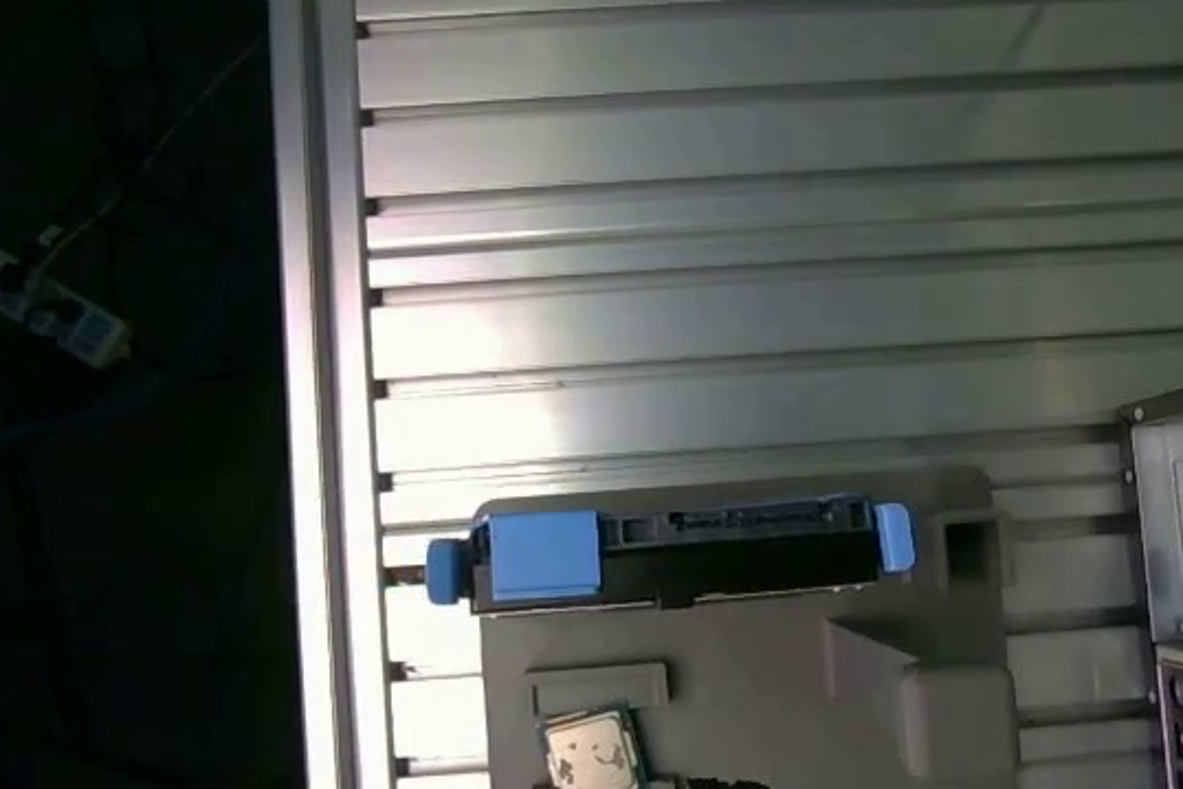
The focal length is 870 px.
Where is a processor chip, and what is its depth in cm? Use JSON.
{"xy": [592, 752], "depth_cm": 34.2}
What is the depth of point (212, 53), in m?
1.196
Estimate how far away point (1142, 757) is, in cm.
36.8
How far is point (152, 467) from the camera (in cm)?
115.2
